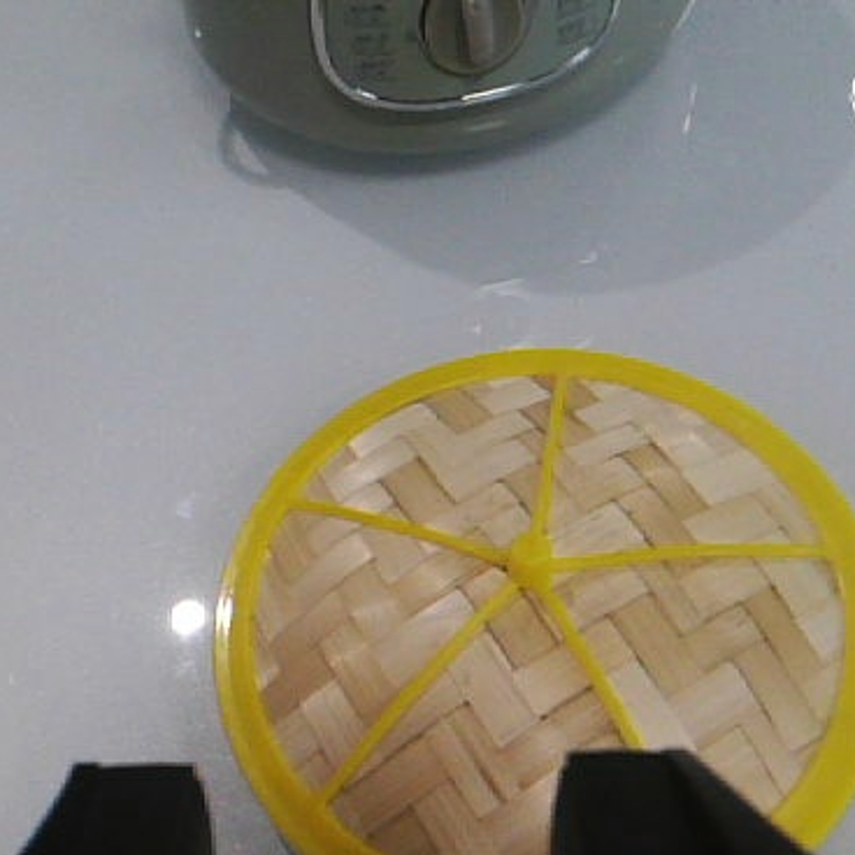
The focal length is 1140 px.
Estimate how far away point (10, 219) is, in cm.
56.1
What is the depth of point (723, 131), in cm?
52.1
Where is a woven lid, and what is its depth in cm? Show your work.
Position in the image: (530, 558)
Opposite edges: (248, 773), (846, 505)
Span in the image = sqrt((846 - 248)^2 + (773 - 505)^2) = 655 px
Physical span ≈ 21.9 cm
Depth = focal length * physical span / span in the image = 1140 * 21.9 / 655 = 38.1 cm
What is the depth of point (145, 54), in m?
0.618
